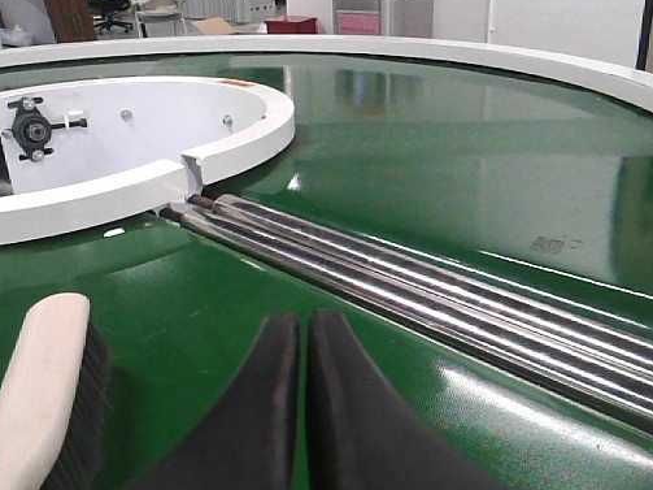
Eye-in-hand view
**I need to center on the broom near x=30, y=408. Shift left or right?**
Left

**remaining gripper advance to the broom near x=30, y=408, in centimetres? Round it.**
14 cm

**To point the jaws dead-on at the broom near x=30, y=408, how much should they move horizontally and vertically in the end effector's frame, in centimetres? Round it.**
12 cm to the left and 12 cm down

